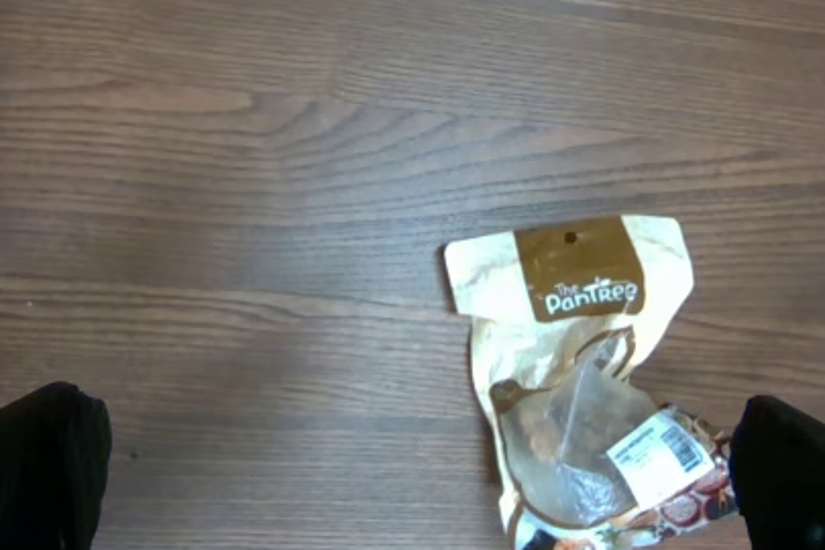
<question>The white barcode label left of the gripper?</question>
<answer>no</answer>
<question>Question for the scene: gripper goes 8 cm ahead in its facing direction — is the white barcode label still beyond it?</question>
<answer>yes</answer>
